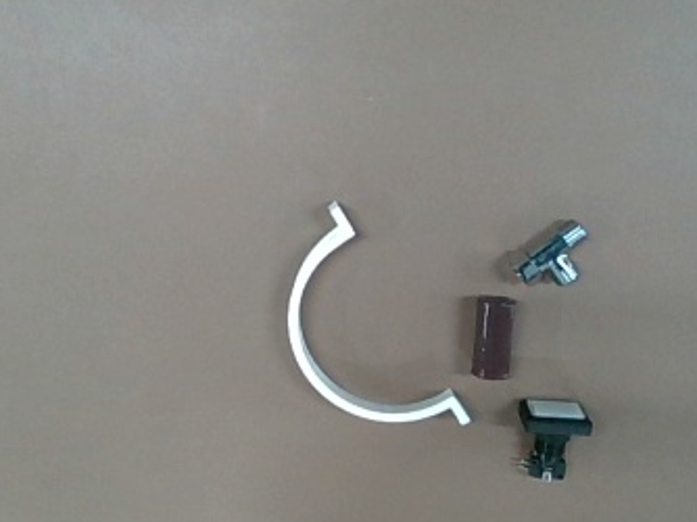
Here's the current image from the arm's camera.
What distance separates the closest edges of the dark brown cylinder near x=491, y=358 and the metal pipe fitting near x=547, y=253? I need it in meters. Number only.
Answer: 0.017
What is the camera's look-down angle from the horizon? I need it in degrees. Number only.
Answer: 81
